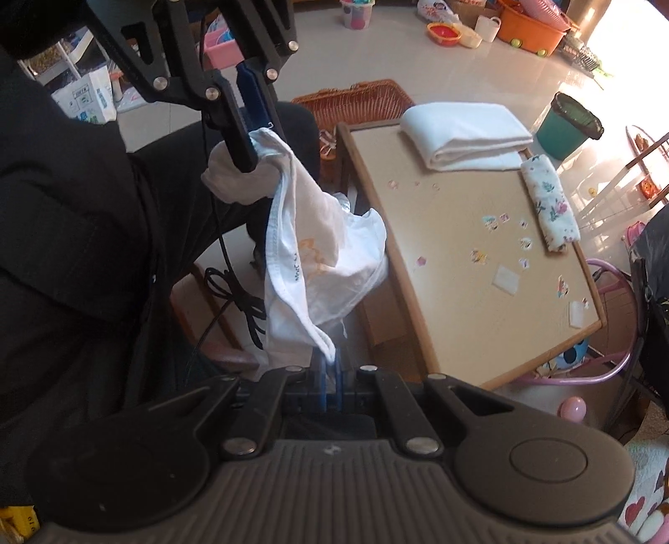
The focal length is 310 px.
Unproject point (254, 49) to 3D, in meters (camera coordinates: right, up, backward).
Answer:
(-0.047, 0.143, -0.149)

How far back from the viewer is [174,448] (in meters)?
0.050

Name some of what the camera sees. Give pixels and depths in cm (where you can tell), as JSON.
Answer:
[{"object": "green bin", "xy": [569, 126], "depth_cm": 89.4}, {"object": "folded white cloth", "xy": [464, 138], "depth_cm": 43.5}, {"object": "rolled floral cloth", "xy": [550, 205], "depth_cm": 42.9}, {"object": "table", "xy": [460, 268], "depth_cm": 43.5}, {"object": "dark-clothed lap", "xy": [84, 218]}, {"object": "garment", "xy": [318, 243], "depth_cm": 17.6}]

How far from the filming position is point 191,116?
1.103 metres

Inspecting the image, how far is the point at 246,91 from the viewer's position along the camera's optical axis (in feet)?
0.524

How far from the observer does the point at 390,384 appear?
8.7 centimetres

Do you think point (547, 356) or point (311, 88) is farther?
point (311, 88)

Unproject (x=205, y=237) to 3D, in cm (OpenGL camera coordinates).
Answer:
(-17.7, 6.1, -41.2)

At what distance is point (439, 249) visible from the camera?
1.452ft

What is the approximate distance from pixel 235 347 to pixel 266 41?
2.360ft

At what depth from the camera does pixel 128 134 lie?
1.070m

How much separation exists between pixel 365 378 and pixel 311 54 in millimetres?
1626

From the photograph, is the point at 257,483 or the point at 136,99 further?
the point at 136,99

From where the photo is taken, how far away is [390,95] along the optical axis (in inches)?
38.09

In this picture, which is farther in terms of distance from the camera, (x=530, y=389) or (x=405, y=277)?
(x=530, y=389)

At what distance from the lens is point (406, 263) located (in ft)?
1.421

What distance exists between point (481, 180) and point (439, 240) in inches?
6.40

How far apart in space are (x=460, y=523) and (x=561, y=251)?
584 millimetres
